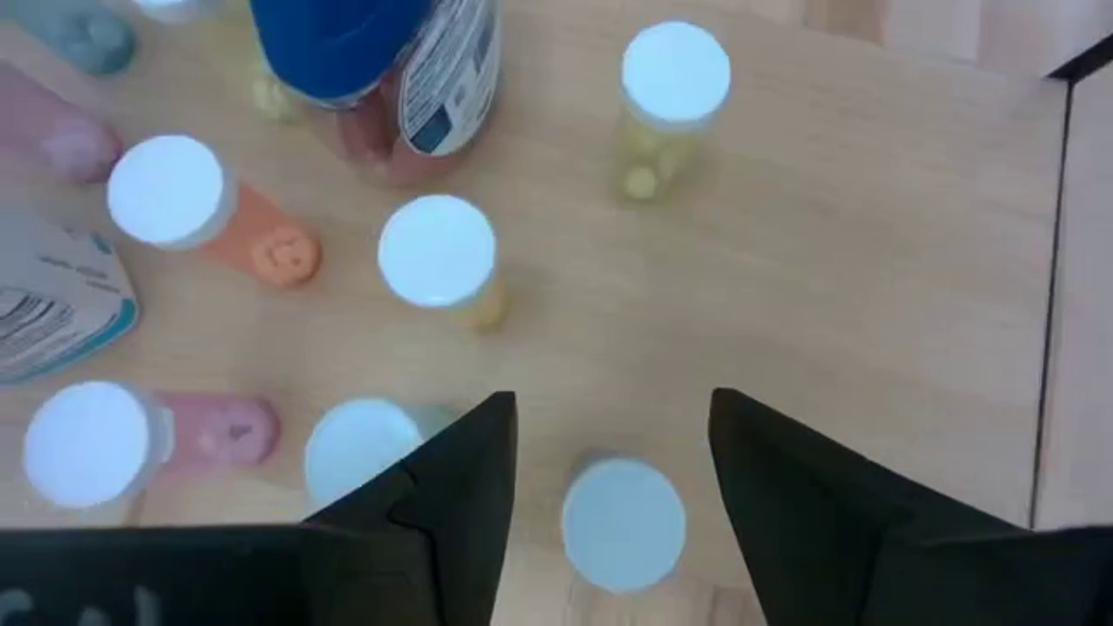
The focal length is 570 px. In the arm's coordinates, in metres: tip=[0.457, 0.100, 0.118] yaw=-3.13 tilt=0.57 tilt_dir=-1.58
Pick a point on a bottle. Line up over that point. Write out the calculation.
Bottle: at (183, 207)
Going straight down, the gripper lands at: (592, 427)
Error right in the image: about -0.096 m
Error up in the image: about 0.048 m
Image right, in the arm's axes = (cos(yaw), sin(yaw)) = (cos(-3.13), sin(-3.13)) = (-1.000, -0.012)
Image up, in the arm's axes = (-sin(yaw), cos(yaw)) = (0.012, -1.000)
Move = error right * image right + error up * image up = -0.096 * (-1.000, -0.012) + 0.048 * (0.012, -1.000) = (0.097, -0.047) m
Goal = tip + move = (0.457, 0.100) + (0.097, -0.047) = (0.554, 0.053) m
Length of the move = sqrt(0.097^2 + (-0.047)^2) = 0.108 m
Lined up before moving (within 0.02 m)? 0.108 >= 0.02, so no
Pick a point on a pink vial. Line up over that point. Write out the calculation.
Pink vial: at (117, 433)
Going straight down, the gripper lands at: (592, 427)
Error right in the image: about -0.105 m
Error up in the image: about -0.003 m
Image right, in the arm's axes = (cos(yaw), sin(yaw)) = (cos(-3.13), sin(-3.13)) = (-1.000, -0.012)
Image up, in the arm's axes = (-sin(yaw), cos(yaw)) = (0.012, -1.000)
Move = error right * image right + error up * image up = -0.105 * (-1.000, -0.012) + (-0.003) * (0.012, -1.000) = (0.105, 0.004) m
Goal = tip + move = (0.457, 0.100) + (0.105, 0.004) = (0.562, 0.104) m
Length of the move = sqrt(0.105^2 + 0.004^2) = 0.105 m
Lined up before moving (within 0.02 m)? 0.105 >= 0.02, so no
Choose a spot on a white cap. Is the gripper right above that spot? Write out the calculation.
White cap: at (439, 253)
Going straight down, the gripper lands at: (592, 427)
Error right in the image: about -0.038 m
Error up in the image: about 0.036 m
Image right, in the arm's axes = (cos(yaw), sin(yaw)) = (cos(-3.13), sin(-3.13)) = (-1.000, -0.012)
Image up, in the arm's axes = (-sin(yaw), cos(yaw)) = (0.012, -1.000)
Move = error right * image right + error up * image up = -0.038 * (-1.000, -0.012) + 0.036 * (0.012, -1.000) = (0.038, -0.036) m
Goal = tip + move = (0.457, 0.100) + (0.038, -0.036) = (0.495, 0.064) m
Length of the move = sqrt(0.038^2 + (-0.036)^2) = 0.052 m
Lined up (within 0.02 m)? 0.052 >= 0.02, so no
